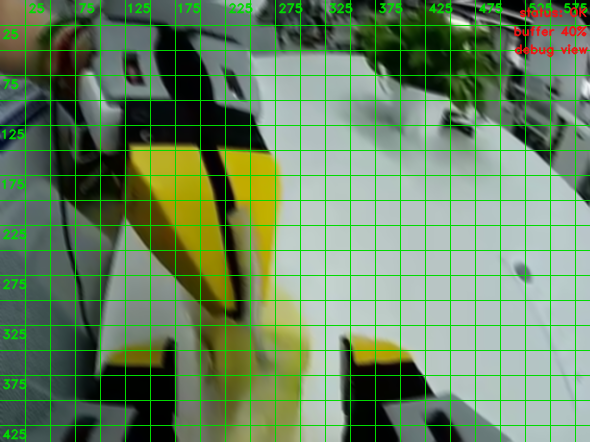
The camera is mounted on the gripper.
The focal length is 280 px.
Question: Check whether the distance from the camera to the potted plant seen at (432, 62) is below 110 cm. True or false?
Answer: true

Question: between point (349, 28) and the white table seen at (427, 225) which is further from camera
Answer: Point (349, 28) is more distant.

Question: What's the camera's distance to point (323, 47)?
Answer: Around 483.9 cm.

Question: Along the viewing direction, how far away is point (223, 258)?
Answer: Maybe 6.7 cm.

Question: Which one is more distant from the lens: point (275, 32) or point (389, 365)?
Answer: Point (275, 32) is further away.

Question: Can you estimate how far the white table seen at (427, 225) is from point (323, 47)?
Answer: It's about 568.5 cm.

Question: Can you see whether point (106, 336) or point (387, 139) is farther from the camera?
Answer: That's point (387, 139).

